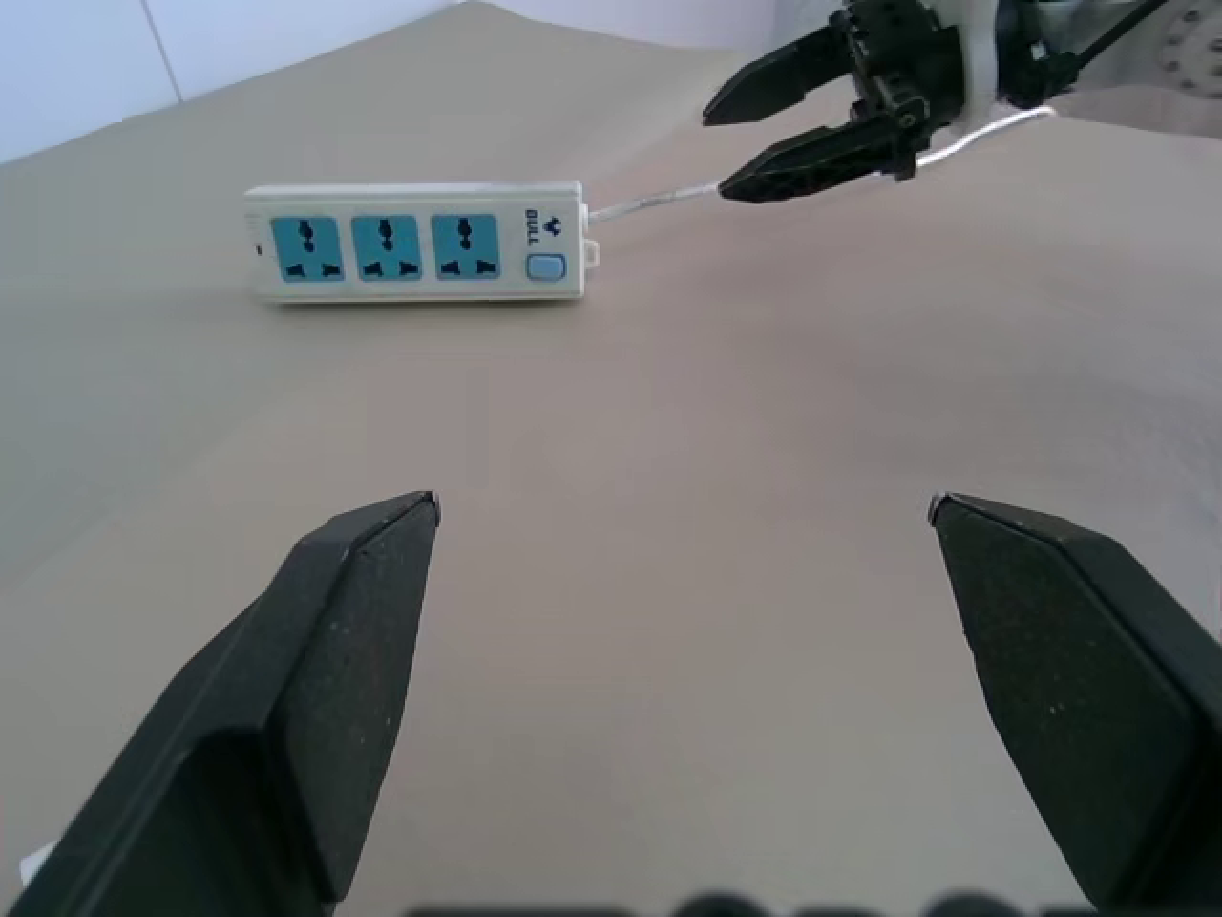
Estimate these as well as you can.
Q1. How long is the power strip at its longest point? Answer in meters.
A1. 0.166 m

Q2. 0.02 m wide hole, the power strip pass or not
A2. No

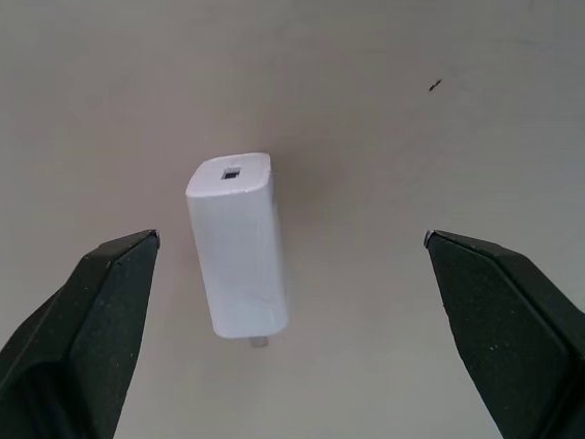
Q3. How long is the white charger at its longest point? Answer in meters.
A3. 0.054 m

